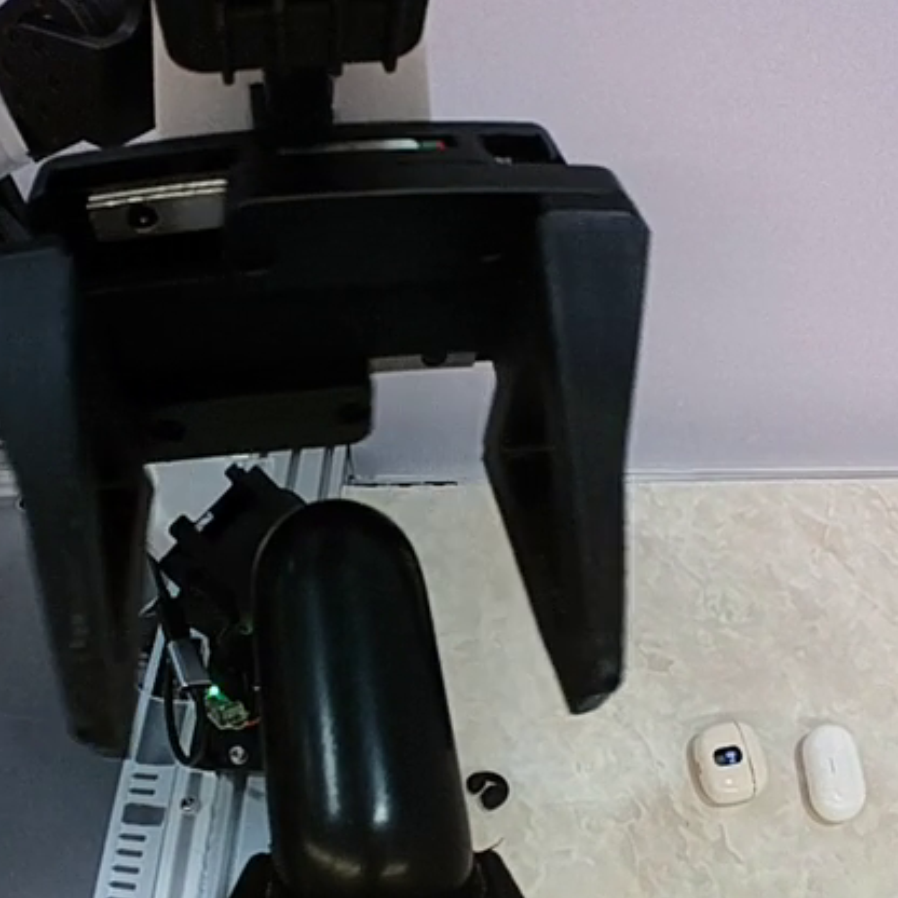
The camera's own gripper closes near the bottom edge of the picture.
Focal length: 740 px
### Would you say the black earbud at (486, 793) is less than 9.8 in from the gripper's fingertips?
No

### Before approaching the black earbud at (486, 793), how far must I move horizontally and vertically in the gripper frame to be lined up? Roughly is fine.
Right by 7 cm; down by 25 cm

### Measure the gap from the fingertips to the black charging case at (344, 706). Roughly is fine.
3 cm

